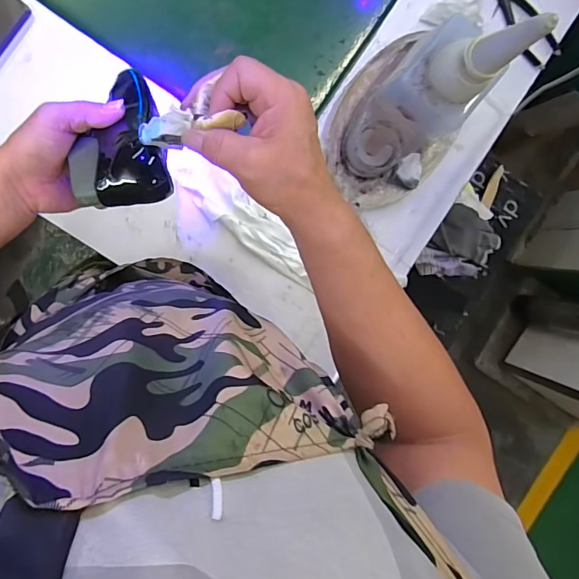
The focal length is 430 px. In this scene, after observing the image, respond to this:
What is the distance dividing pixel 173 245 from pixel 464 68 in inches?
16.85

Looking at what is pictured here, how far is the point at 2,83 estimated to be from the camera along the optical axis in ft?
1.755

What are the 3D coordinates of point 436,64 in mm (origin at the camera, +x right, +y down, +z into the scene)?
(178, -280, 555)

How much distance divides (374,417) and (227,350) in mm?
94

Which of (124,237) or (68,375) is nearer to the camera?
(68,375)

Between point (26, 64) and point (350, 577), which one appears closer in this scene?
point (350, 577)

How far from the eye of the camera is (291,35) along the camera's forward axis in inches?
26.28

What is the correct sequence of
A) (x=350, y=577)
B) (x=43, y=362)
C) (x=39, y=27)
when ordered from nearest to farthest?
(x=350, y=577)
(x=43, y=362)
(x=39, y=27)

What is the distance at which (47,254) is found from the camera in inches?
50.51

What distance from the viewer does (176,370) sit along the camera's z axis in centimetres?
26.2

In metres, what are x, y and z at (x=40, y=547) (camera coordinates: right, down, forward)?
(-0.086, 0.088, 0.144)

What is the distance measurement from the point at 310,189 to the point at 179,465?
7.66 inches

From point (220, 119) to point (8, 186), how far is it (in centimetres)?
19.0

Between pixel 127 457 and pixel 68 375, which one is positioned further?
pixel 68 375

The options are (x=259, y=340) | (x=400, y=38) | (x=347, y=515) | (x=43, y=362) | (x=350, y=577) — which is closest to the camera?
(x=350, y=577)

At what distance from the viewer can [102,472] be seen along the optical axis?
0.574ft

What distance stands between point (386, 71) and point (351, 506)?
61.8 centimetres

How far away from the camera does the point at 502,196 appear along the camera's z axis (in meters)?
0.866

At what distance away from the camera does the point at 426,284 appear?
0.880 meters

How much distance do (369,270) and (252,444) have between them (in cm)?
17.2

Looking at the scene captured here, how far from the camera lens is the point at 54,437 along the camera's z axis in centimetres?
18.2

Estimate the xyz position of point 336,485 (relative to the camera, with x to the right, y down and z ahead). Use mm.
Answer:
(21, 96, 228)

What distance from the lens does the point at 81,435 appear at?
18.9 centimetres
